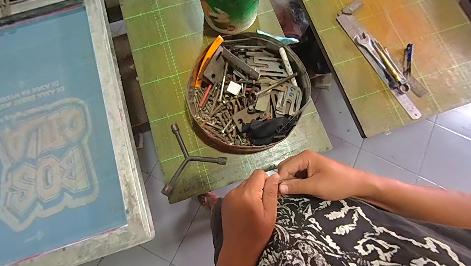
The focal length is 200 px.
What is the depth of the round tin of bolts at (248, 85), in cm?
47.8
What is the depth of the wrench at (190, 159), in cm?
47.7
